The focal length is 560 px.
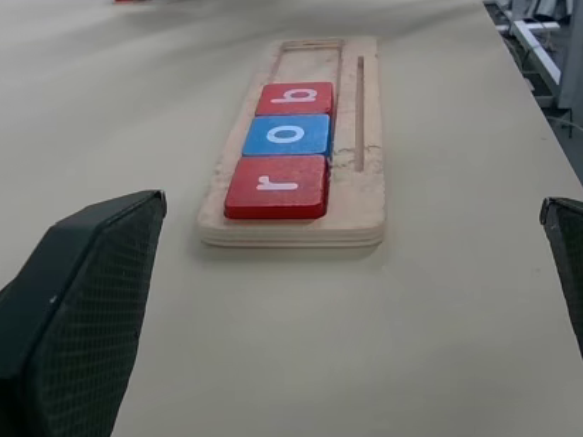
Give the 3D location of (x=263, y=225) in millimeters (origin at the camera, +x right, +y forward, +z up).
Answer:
(-8, 169, -2)

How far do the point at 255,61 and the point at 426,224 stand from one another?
158 mm

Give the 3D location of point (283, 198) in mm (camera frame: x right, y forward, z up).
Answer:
(-3, 170, 6)

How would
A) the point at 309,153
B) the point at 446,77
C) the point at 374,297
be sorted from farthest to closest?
1. the point at 446,77
2. the point at 309,153
3. the point at 374,297

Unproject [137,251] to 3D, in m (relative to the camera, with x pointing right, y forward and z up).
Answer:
(-0.025, 0.089, -0.005)

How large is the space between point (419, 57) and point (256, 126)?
115mm

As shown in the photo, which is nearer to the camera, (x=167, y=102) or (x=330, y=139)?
(x=330, y=139)

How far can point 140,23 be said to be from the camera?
0.354 meters

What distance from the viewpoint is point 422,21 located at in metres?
0.313

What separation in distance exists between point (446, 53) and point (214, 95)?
0.400 ft

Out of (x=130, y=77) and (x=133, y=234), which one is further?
(x=130, y=77)

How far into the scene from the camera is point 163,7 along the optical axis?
14.69 inches

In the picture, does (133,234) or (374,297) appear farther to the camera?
(374,297)

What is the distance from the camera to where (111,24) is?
1.173 feet

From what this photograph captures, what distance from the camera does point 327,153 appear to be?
0.191 meters

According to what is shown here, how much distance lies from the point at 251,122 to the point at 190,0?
0.687 feet

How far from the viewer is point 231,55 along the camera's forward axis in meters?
0.299

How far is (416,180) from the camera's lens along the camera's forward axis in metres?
0.192

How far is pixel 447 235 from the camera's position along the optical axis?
167 mm

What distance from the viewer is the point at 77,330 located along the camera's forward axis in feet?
0.219

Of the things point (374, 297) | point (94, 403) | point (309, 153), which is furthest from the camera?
point (309, 153)

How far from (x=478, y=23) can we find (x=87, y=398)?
304 mm

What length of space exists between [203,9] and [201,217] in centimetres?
23.7
